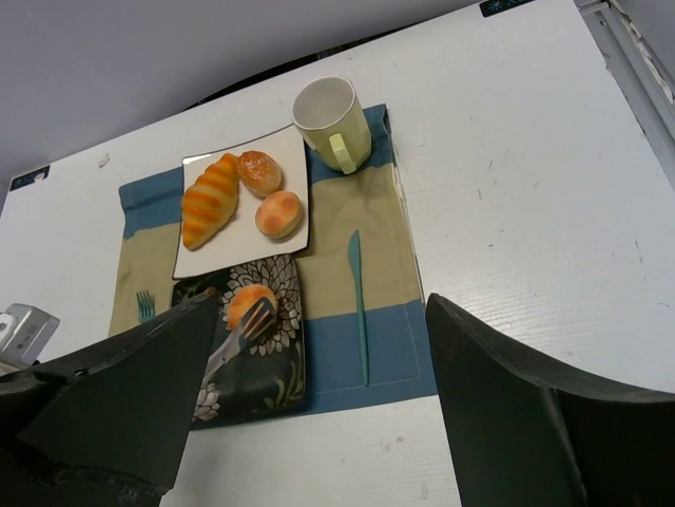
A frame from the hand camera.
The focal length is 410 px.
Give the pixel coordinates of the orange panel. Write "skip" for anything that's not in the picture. skip
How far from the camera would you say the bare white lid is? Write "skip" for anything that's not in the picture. skip
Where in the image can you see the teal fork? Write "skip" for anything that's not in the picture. (x=145, y=306)
